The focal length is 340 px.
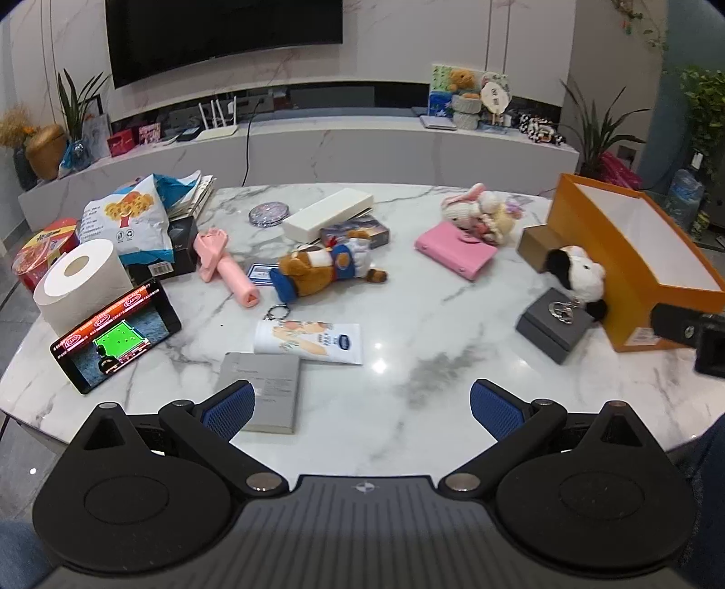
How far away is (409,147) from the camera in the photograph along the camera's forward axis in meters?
1.388

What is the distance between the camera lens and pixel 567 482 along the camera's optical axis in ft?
0.169

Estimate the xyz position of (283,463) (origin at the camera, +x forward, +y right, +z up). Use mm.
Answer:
(267, -71, -141)

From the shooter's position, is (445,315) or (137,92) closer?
(445,315)

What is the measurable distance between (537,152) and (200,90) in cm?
172.5

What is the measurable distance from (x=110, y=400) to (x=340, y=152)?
1375 mm

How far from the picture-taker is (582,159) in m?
1.489

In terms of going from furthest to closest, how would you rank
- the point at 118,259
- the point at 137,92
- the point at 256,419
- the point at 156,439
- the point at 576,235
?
the point at 137,92 → the point at 576,235 → the point at 118,259 → the point at 256,419 → the point at 156,439

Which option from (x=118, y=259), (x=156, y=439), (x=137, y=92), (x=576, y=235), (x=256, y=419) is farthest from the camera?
(x=137, y=92)

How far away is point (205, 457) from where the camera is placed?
0.066 m

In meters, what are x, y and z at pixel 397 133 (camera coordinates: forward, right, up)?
(1.346, 0.143, 0.739)

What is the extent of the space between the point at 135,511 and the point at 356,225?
48.5cm

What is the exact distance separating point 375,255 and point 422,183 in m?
1.171

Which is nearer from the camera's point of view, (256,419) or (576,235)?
(256,419)

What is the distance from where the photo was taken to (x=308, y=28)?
3.622 feet

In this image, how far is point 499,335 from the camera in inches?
14.78

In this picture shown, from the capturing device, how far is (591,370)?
0.333 m

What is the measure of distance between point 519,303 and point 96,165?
2147 mm

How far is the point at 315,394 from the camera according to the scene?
0.317 metres

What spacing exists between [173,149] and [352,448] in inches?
64.65

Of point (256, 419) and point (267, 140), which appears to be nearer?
point (256, 419)

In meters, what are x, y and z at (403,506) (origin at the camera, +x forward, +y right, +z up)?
(0.053, 0.007, -0.037)

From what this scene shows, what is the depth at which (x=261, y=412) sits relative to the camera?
284mm
